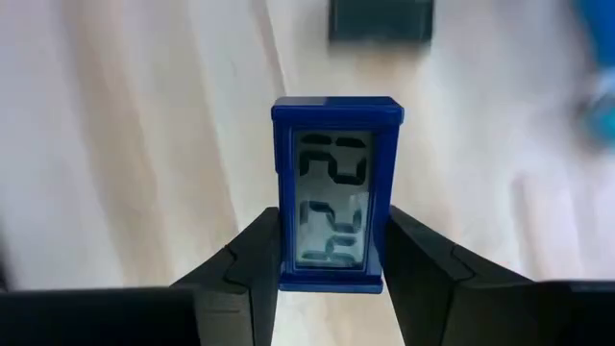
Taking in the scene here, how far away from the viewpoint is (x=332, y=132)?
0.085 metres

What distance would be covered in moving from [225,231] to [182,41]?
0.116 metres

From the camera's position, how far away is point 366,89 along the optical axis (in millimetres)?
190

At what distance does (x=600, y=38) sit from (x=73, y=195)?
33.5 cm

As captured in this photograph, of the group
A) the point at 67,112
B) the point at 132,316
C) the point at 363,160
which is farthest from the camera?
the point at 67,112

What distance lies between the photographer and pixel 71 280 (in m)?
0.188

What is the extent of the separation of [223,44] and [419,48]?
0.389 feet

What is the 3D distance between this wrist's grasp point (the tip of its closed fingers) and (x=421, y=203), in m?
0.106

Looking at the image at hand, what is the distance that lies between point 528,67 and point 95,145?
10.62 inches

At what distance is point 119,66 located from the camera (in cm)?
18.3

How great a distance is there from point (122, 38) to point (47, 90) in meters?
0.054

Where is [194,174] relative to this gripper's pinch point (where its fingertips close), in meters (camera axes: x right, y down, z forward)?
(-0.078, -0.016, 0.079)

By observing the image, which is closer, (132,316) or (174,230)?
(132,316)

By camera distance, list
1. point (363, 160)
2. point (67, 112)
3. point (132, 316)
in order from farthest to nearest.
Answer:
point (67, 112) > point (363, 160) > point (132, 316)

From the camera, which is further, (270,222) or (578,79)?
(578,79)

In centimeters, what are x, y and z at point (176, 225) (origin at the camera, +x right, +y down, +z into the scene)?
(-7.9, 3.4, 18.9)

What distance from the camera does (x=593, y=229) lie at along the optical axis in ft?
0.659

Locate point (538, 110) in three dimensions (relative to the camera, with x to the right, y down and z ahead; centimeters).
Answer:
(14.7, -3.8, 19.5)

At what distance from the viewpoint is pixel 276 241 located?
86mm

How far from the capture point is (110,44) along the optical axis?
182 mm

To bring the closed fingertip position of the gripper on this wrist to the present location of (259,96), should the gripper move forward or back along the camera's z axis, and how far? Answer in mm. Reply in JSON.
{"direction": "forward", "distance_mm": 78}

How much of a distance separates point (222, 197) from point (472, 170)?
156 millimetres

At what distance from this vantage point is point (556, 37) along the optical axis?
0.632ft

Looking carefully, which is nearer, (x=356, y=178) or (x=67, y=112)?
(x=356, y=178)

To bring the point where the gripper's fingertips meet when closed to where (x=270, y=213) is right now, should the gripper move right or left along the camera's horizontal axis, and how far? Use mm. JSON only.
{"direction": "left", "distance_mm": 22}

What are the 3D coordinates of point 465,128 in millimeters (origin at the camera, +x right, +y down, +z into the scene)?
(100, -26, 194)

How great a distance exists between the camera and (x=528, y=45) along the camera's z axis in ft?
0.631
